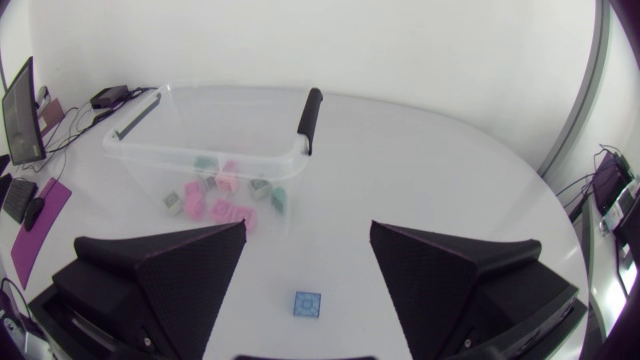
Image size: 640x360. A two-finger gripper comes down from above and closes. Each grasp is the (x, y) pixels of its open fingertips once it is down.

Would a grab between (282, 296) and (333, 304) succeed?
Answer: Yes

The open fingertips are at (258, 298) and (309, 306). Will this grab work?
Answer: No

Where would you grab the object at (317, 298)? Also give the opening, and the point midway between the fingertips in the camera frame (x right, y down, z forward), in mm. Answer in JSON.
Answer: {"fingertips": [[287, 303], [327, 308]], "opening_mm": 52, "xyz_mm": [-4, 175, 251]}

